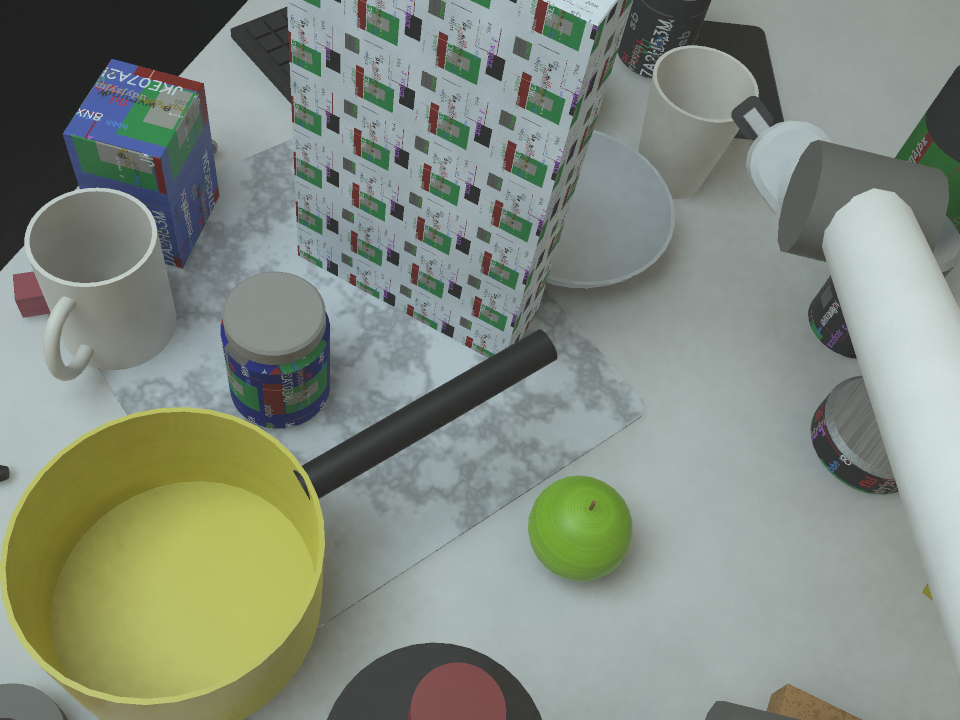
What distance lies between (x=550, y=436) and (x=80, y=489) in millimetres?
314

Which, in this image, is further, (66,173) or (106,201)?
(66,173)

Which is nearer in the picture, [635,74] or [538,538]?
[538,538]

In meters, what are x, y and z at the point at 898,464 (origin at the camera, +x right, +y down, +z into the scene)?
(0.141, 0.035, 0.338)

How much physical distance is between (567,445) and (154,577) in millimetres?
291

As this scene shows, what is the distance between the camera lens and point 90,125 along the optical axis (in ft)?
2.18

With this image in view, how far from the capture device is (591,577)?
639mm

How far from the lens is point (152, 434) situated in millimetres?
605

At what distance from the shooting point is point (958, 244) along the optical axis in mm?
707

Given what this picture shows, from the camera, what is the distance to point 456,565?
2.181 ft

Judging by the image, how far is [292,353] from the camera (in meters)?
0.62

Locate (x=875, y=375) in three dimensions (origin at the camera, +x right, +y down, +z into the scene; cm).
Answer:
(14.6, 0.6, 37.1)

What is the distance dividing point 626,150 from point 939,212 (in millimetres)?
397

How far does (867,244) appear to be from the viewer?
421mm

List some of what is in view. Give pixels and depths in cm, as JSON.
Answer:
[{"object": "box", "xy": [149, 149], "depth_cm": 65.9}, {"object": "cube", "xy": [29, 295], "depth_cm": 70.2}]

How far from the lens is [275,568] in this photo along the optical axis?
0.64 meters

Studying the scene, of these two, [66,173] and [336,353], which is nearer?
[336,353]

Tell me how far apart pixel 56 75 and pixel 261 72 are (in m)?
1.34
